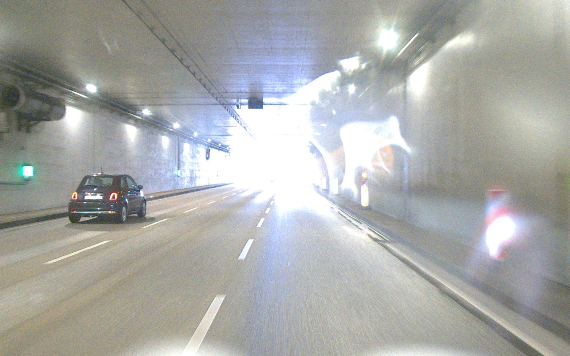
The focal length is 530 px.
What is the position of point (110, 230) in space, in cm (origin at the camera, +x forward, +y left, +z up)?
(1394, 450, -129)

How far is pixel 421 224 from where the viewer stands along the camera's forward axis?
14236 millimetres

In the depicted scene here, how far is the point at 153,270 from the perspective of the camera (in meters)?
8.43

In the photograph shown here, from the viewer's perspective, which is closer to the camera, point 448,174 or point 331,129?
point 448,174

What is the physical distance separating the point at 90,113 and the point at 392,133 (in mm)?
13941

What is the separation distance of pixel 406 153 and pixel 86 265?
10.4m

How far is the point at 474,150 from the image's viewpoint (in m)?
10.4

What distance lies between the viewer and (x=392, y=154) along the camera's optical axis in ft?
60.7

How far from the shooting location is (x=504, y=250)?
817cm

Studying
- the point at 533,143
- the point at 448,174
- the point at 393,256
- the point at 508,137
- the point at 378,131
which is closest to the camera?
the point at 533,143

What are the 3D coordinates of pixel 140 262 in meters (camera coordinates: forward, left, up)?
(9.18, 2.45, -1.37)

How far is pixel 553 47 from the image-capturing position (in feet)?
23.5

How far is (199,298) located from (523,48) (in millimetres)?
5917

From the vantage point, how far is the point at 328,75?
20.5 meters

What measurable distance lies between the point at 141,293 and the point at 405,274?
3996 mm

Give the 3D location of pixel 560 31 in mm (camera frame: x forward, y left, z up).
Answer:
(6986, -3653, 1860)

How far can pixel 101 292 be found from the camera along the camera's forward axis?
690cm

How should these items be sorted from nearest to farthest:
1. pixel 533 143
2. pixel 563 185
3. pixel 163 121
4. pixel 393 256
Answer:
pixel 563 185
pixel 533 143
pixel 393 256
pixel 163 121

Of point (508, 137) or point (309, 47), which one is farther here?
point (309, 47)

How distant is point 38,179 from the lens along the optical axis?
19370mm

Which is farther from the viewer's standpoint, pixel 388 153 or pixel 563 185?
pixel 388 153

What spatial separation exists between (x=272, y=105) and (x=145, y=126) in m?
9.02

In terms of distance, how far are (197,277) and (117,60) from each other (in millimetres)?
12075
